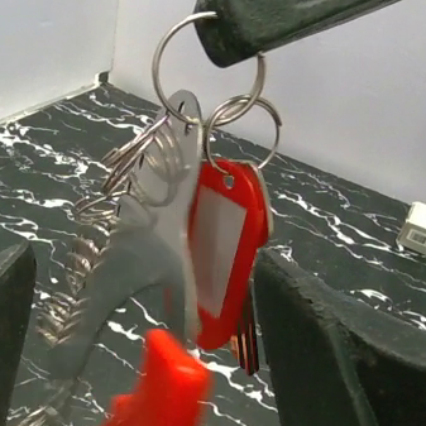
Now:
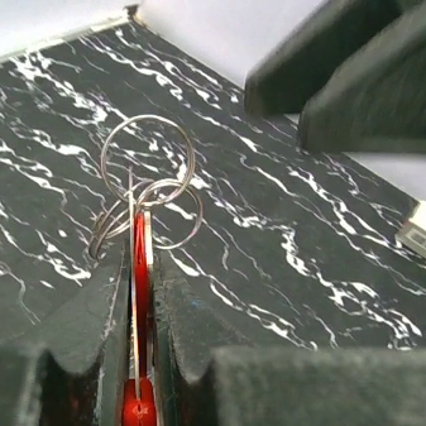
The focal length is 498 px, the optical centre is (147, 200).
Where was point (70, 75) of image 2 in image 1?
[48, 138]
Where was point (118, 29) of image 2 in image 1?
[91, 94]
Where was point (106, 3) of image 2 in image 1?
[77, 71]
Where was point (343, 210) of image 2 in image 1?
[337, 223]
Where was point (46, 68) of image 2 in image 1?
[24, 135]
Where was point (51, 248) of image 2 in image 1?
[43, 296]
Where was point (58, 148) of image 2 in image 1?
[43, 203]
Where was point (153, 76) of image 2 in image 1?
[129, 128]
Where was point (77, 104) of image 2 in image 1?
[58, 162]
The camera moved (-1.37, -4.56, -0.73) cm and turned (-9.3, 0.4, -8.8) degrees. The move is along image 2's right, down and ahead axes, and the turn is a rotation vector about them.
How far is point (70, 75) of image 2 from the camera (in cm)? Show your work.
In image 1: (48, 138)
Lens distortion: small
With the camera's turn undone = (48, 138) rotated by (9.3, -0.4, 8.8) degrees = (58, 38)
Parallax in y = 38 - 75 = -37 px
Pixels from centre = 38 - 200 = -162 px
Depth = (focal length × move down - pixels from centre × move ahead) / parallax = (498 × (-4.56) - (-162) × (-0.73)) / (-37) = (-2270.88 - 118.26) / (-37) = -2389.14 / (-37) = 64.6 cm
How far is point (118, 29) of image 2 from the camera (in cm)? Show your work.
In image 1: (91, 94)
Lens distortion: small
With the camera's turn undone = (91, 94) rotated by (9.3, -0.4, 8.8) degrees = (109, -2)
Parallax in y = -2 - 29 = -31 px
Pixels from centre = -2 - 200 = -202 px
Depth = (focal length × move down - pixels from centre × move ahead) / parallax = (498 × (-4.56) - (-202) × (-0.73)) / (-31) = (-2270.88 - 147.46) / (-31) = -2418.34 / (-31) = 78.0 cm
